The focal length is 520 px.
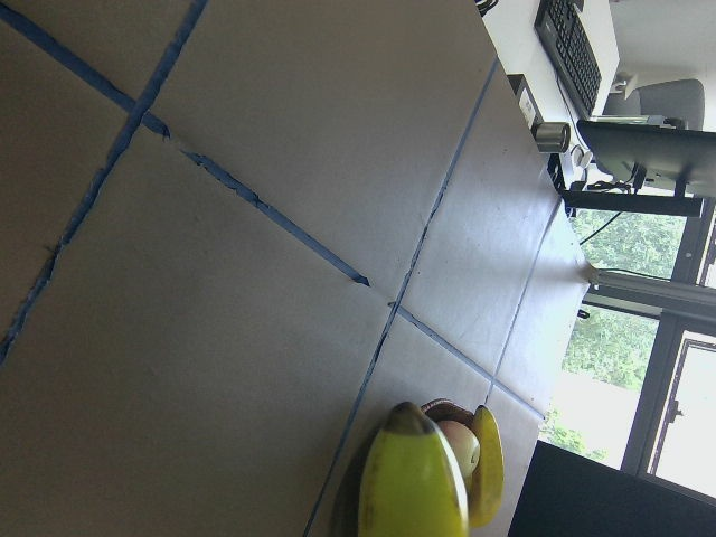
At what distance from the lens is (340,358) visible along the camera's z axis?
0.593m

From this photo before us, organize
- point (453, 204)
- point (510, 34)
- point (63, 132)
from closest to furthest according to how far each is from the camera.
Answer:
point (63, 132), point (453, 204), point (510, 34)

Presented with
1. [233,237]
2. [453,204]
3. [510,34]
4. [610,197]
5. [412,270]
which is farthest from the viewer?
[610,197]

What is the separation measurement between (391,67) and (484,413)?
51.6cm

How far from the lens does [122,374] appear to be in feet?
1.272

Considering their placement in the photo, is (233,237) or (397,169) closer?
(233,237)

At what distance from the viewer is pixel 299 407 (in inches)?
21.69

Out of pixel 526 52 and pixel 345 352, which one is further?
pixel 526 52

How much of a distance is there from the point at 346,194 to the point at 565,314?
0.895 m

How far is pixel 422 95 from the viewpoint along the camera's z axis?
2.042ft

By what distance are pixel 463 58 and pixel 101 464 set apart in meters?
0.611

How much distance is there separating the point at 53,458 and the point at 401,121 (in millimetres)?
466

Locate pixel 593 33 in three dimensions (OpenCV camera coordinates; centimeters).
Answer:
(60.3, -61.3, 133.3)

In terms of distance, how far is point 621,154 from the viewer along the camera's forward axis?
3.483 feet

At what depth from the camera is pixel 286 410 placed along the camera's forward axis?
0.537 metres

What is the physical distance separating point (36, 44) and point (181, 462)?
331mm

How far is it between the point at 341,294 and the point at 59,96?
0.330 meters

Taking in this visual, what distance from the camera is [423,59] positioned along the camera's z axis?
612 mm

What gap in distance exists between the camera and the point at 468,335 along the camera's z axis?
0.846 metres

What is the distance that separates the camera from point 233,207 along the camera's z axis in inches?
17.24

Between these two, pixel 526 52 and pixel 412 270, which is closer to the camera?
pixel 412 270

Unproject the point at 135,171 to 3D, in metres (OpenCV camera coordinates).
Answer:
(-0.157, -0.070, 0.367)

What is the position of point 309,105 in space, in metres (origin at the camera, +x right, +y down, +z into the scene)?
(-0.046, -0.154, 0.484)
